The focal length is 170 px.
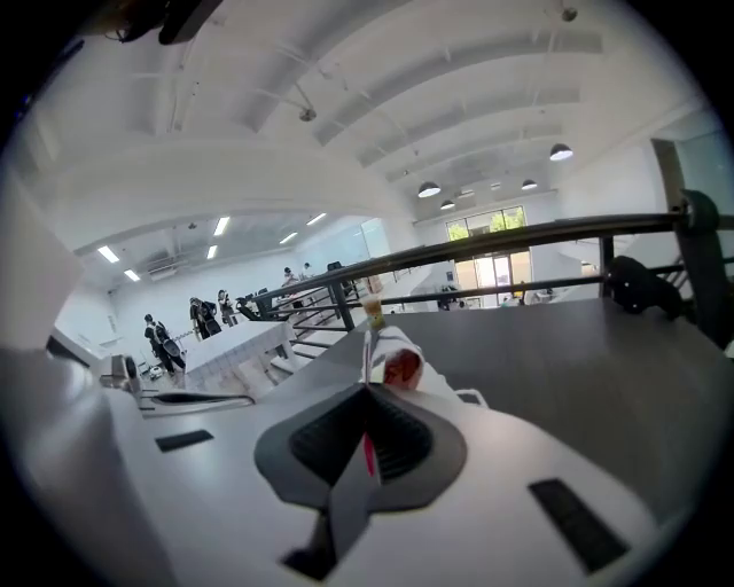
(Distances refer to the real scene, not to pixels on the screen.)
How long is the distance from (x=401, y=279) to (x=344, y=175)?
11.034 ft

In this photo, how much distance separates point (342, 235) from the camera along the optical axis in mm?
5739

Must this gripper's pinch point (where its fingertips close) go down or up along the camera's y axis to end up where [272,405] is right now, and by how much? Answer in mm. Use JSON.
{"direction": "down", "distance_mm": 235}

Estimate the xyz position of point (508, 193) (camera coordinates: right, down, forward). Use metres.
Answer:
(4.818, -3.596, 4.485)

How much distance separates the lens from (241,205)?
181.7 centimetres

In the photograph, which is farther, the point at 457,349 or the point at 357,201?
the point at 357,201

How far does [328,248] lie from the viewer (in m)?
5.924

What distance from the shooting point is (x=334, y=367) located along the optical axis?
51.1 centimetres

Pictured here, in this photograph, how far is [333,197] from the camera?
3.250 metres

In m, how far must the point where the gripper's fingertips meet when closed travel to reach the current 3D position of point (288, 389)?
0.458

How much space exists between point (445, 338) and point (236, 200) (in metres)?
2.721

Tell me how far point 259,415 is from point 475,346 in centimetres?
58.9

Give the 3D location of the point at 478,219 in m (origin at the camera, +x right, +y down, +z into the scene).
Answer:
(4.170, -2.954, 5.623)

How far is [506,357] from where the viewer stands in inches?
12.96

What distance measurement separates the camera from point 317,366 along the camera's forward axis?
541 mm

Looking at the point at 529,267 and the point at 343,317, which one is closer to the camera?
the point at 343,317

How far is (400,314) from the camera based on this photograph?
797mm

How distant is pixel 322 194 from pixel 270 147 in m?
1.276

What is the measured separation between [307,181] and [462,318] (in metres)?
3.411

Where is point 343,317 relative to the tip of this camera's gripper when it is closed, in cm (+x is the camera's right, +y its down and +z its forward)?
(-17.1, 8.6, 108.8)

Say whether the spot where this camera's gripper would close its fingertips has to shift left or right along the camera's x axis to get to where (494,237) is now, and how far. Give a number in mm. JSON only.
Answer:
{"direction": "right", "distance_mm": 494}

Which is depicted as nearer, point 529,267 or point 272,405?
point 272,405

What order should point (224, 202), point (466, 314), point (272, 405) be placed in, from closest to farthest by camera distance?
1. point (272, 405)
2. point (466, 314)
3. point (224, 202)

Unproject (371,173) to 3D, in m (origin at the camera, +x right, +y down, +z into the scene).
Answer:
(0.058, -3.617, 4.442)

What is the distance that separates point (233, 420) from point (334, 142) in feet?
14.751

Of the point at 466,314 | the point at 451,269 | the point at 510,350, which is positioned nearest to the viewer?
the point at 510,350

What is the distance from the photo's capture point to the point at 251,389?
1.716 m
